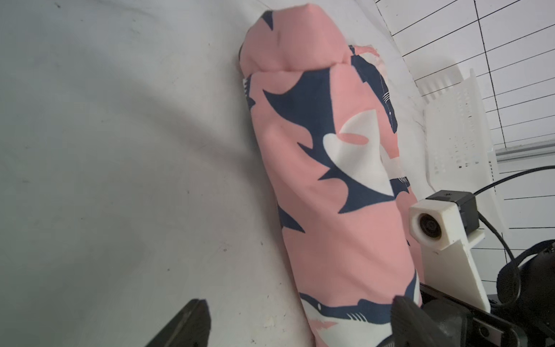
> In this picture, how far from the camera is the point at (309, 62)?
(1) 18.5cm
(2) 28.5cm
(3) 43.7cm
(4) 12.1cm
4
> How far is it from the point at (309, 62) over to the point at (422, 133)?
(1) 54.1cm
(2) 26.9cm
1
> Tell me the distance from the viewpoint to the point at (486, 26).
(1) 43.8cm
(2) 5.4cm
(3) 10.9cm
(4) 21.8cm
1
